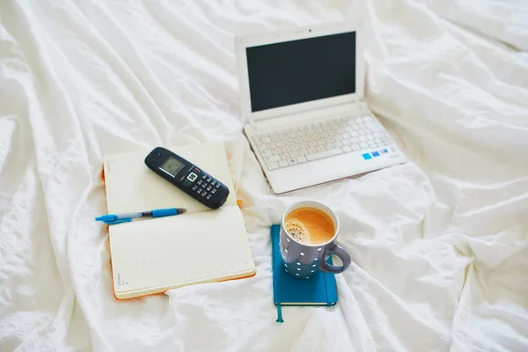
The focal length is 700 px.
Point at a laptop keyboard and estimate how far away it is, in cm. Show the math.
Location: (319, 140)
Endpoints: (258, 150), (383, 131)
Size in pixels = √((383 - 258)² + (150 - 131)²) = 126 px
Physical size ≈ 22.5 cm
Distance from the camera = focal length · physical size / size in pixels = 700 · 22.5 / 126 = 125.0 cm
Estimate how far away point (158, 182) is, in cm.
114.6
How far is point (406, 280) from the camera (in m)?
1.064
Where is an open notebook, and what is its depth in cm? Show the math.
Location: (172, 235)
Endpoints: (104, 170), (239, 277)
Size in pixels = √((239 - 104)² + (277 - 170)²) = 172 px
Physical size ≈ 26.7 cm
Distance from the camera = focal length · physical size / size in pixels = 700 · 26.7 / 172 = 108.7 cm
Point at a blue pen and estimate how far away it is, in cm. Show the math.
Location: (141, 214)
Endpoints: (96, 220), (186, 209)
Size in pixels = √((186 - 96)² + (220 - 209)²) = 91 px
Physical size ≈ 14.1 cm
Distance from the camera = focal length · physical size / size in pixels = 700 · 14.1 / 91 = 108.5 cm
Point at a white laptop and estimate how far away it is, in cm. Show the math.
Location: (309, 106)
Endpoints: (275, 33), (342, 177)
Size in pixels = √((342 - 275)² + (177 - 33)²) = 159 px
Physical size ≈ 28.1 cm
Distance from the camera = focal length · physical size / size in pixels = 700 · 28.1 / 159 = 123.7 cm
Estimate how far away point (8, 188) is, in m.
1.102
